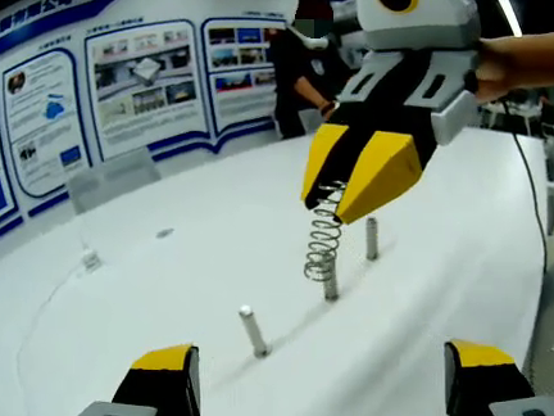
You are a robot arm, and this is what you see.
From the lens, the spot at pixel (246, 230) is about 483 mm away.
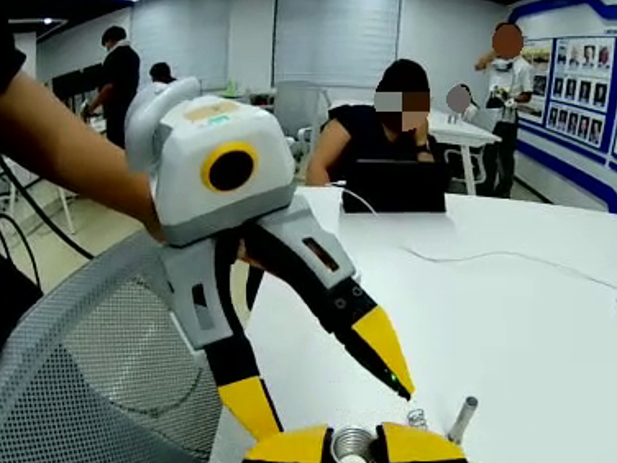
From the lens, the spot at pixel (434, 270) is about 507 mm away.
